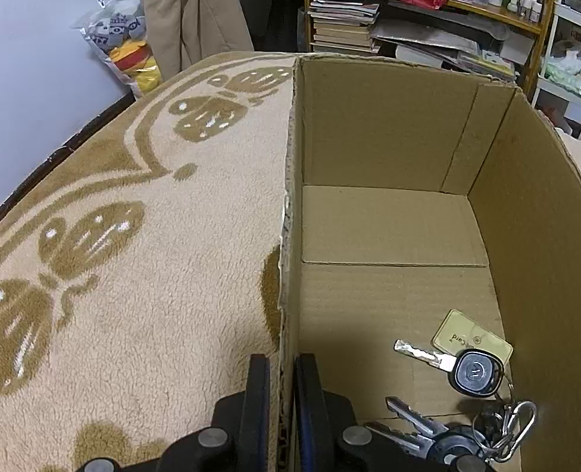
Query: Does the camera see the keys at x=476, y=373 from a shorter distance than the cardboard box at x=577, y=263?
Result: No
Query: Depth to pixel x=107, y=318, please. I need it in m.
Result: 0.226 m
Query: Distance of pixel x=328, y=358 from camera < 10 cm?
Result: No
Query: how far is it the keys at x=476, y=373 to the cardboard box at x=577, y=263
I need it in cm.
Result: 8.3 cm
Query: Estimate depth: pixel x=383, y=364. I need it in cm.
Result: 19.5 cm
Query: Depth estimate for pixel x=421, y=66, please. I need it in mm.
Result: 190 mm
